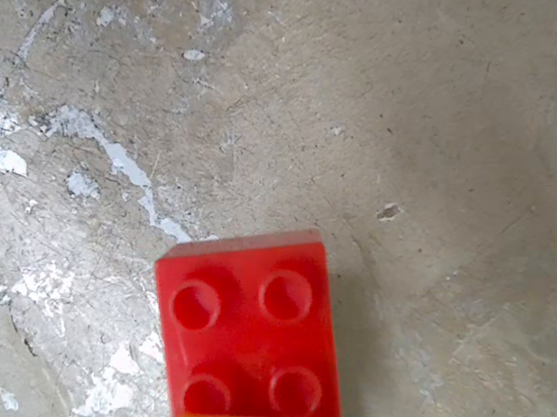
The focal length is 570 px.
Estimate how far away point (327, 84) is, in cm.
23.1
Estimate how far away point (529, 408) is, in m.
0.238
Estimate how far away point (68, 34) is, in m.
0.236
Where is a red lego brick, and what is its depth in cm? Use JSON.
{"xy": [248, 330], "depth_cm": 10.6}
